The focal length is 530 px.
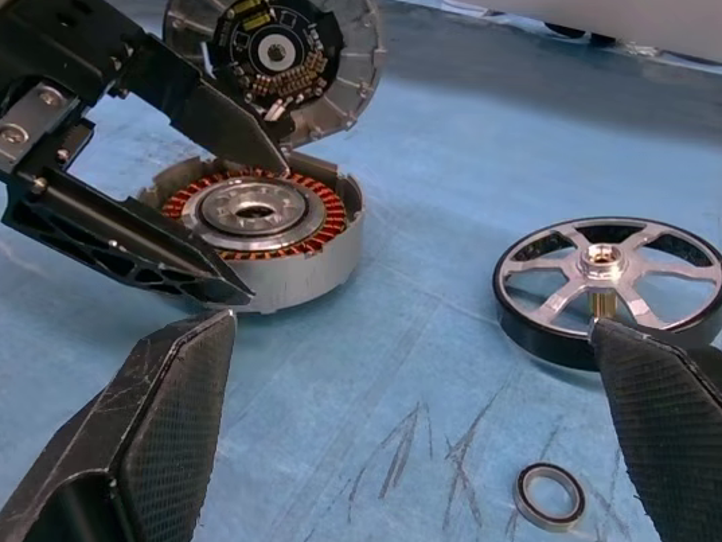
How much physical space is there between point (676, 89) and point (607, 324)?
461 millimetres

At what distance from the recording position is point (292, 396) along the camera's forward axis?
185 millimetres

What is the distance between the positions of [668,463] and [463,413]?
0.344 feet

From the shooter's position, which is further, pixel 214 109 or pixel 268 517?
pixel 214 109

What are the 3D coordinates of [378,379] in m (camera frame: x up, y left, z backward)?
(-0.040, -0.006, -0.191)

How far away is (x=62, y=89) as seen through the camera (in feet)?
0.508

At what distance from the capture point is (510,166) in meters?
0.337

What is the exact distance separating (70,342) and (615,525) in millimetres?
197

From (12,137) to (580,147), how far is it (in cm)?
33.3

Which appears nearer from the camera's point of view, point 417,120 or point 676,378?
point 676,378

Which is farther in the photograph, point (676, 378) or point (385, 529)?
point (385, 529)

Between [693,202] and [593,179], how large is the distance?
0.056 meters

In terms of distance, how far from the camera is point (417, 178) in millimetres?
317

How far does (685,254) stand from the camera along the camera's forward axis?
0.213m

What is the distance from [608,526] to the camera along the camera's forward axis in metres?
0.152

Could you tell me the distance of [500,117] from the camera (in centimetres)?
39.7

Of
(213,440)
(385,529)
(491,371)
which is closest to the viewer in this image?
(213,440)

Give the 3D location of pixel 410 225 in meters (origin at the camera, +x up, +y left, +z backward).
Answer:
(0.023, -0.026, -0.274)

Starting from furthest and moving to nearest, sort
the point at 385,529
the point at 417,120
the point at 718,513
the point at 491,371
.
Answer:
the point at 417,120
the point at 491,371
the point at 385,529
the point at 718,513

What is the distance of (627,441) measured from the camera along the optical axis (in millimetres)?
92

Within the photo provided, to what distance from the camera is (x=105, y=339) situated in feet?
0.661

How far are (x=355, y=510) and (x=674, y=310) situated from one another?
0.155m

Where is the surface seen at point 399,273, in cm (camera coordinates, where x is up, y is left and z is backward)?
(-0.1, -1.8, -24.1)
